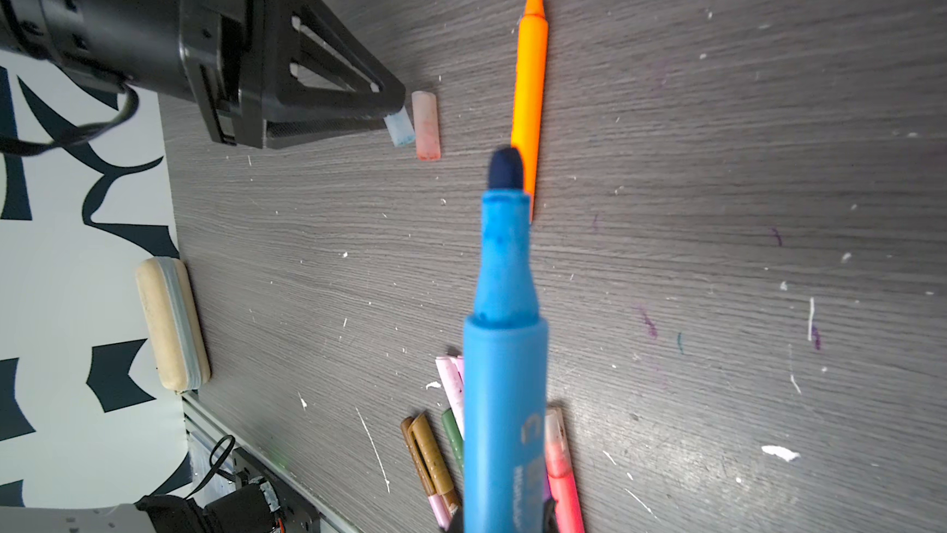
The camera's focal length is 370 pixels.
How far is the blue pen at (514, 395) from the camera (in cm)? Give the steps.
Real size ≈ 1.3 cm
Edge pixels: (465, 395), (545, 395)
Size in pixels = 545 - 465 = 80 px
Depth = focal length · real size / size in pixels = 370 · 1.3 / 80 = 6.0 cm
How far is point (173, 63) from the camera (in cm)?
16.6
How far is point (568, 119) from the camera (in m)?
0.19
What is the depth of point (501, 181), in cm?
5.7
